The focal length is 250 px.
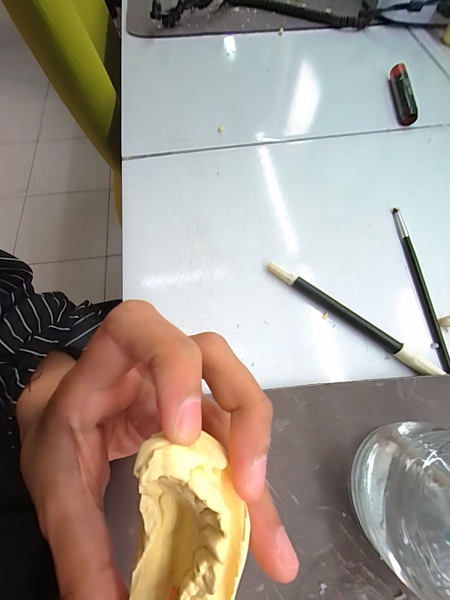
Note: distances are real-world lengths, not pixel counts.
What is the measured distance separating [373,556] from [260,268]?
0.184 metres

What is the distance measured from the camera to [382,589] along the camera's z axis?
0.131 metres

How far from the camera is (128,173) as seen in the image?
0.883 feet

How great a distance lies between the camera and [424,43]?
33.7 cm

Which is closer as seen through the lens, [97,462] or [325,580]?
[97,462]

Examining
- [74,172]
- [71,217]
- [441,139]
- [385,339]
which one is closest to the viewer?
[385,339]

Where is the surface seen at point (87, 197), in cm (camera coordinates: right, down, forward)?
(-62.9, -47.0, 115.5)

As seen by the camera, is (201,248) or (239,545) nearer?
(239,545)

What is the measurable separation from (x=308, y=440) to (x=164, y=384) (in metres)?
0.134

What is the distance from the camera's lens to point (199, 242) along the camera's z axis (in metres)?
0.212

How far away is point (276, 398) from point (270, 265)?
0.319ft

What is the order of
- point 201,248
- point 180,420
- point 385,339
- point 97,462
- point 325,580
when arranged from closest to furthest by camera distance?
point 180,420 → point 97,462 → point 325,580 → point 385,339 → point 201,248

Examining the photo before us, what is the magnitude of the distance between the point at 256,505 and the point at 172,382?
53 mm

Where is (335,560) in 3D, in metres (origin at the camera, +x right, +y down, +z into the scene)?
(0.059, 0.139, 0.135)

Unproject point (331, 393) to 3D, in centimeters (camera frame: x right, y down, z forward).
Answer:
(6.9, 6.1, 16.4)

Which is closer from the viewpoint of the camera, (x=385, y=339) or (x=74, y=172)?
(x=385, y=339)

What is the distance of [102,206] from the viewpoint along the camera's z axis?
1.163 m

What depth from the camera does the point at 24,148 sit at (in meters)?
1.353

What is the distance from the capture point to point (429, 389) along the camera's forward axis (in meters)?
0.161

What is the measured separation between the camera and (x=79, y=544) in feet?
0.275

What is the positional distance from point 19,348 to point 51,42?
1.106ft

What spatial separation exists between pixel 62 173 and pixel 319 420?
187.2cm

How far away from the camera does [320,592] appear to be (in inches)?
5.14
